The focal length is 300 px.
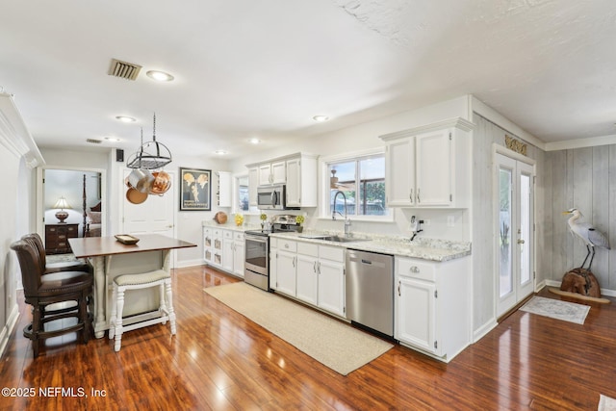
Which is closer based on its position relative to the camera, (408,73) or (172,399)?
(172,399)

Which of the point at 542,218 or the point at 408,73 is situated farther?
the point at 542,218

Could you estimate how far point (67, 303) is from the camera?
13.2ft

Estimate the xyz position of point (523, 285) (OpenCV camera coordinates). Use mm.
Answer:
(3055, 1134, 4215)

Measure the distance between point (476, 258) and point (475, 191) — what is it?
69 centimetres

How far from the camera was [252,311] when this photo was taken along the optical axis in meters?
3.75

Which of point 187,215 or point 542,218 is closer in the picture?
point 542,218

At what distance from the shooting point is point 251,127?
14.0ft

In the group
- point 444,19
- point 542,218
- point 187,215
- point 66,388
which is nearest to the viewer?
point 444,19

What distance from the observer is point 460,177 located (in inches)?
112

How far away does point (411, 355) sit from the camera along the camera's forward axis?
8.75ft

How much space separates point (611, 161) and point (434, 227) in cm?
361

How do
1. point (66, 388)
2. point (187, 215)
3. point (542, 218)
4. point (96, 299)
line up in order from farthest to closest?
point (187, 215) > point (542, 218) > point (96, 299) > point (66, 388)

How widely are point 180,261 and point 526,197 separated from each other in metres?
6.50

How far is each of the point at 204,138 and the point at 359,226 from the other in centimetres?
291

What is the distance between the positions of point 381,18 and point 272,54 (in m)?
0.83

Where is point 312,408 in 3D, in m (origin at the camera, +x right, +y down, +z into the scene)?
(0.03, 1.35, 1.97)

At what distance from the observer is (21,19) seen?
5.89 feet

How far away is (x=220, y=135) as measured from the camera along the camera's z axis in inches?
185

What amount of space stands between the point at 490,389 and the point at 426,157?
6.49ft

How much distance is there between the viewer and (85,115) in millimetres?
3672

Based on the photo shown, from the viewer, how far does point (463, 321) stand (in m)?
2.83

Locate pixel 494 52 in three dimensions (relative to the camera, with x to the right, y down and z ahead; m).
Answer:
(1.36, -1.11, 2.16)
